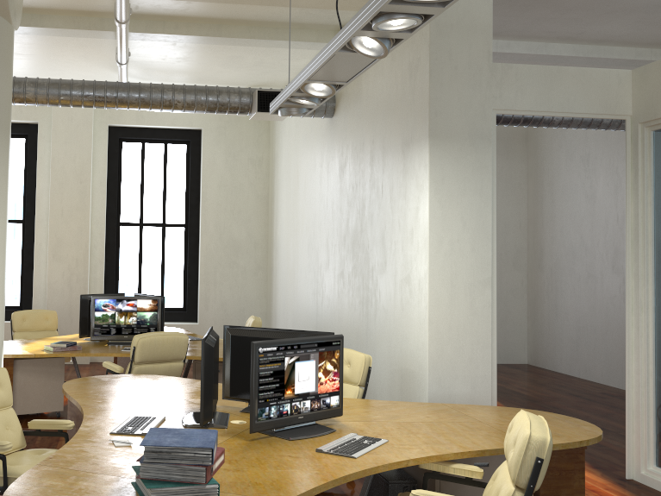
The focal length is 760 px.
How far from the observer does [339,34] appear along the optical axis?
4.06 m

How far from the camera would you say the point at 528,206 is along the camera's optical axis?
14254 mm

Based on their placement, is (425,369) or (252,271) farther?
(252,271)

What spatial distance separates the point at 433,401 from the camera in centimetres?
637

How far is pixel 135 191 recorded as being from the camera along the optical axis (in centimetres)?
1987

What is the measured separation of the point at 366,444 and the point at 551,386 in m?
8.10

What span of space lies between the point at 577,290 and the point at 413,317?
6.91 m

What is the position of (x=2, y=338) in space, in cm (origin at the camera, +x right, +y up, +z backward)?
(-265, -74, -592)

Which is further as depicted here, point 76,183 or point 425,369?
point 76,183

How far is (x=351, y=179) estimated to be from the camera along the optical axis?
8442mm

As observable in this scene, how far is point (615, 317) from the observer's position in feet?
39.1

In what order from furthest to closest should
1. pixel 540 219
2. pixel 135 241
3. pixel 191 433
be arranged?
pixel 135 241
pixel 540 219
pixel 191 433

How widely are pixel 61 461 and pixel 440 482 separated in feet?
7.42

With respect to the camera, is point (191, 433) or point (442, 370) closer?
point (191, 433)

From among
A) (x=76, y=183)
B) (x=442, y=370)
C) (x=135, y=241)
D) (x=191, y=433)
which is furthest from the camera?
(x=135, y=241)

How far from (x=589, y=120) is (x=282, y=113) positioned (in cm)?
551

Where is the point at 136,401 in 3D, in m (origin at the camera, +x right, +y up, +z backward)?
(-1.35, -1.08, -5.26)

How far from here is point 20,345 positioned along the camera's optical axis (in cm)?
812

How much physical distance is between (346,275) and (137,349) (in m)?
2.53

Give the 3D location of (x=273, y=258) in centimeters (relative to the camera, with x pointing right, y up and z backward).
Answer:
(-94, -17, -1253)

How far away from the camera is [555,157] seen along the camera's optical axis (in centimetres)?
1345

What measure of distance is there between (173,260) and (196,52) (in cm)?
1134

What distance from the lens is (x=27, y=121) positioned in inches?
472
